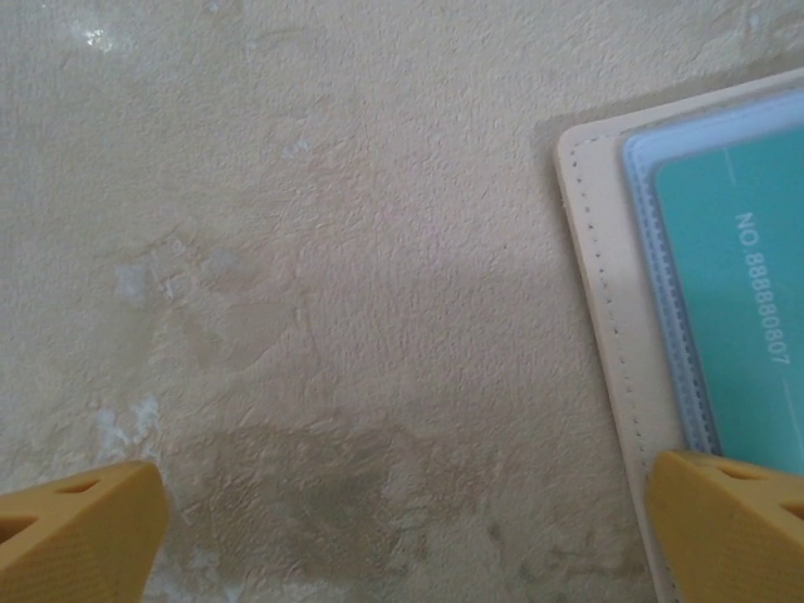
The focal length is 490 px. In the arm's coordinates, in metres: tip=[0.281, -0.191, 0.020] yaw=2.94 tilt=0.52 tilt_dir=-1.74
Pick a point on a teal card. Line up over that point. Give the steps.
Teal card: at (730, 200)
Going straight down, the gripper lands at: (401, 469)
Error right in the image: about 0.062 m
Error up in the image: about 0.053 m
Image right, in the arm's axes = (cos(yaw), sin(yaw)) = (cos(2.94), sin(2.94)) = (-0.980, 0.200)
Image up, in the arm's axes = (-sin(yaw), cos(yaw)) = (-0.200, -0.980)
Move = error right * image right + error up * image up = 0.062 * (-0.980, 0.200) + 0.053 * (-0.200, -0.980) = (-0.071, -0.040) m
Target = tip + move = (0.281, -0.191) + (-0.071, -0.040) = (0.210, -0.231) m
Length of the move = sqrt((-0.071)^2 + (-0.040)^2) = 0.081 m
Lined up already (within 0.02 m)? 0.081 >= 0.02, so no
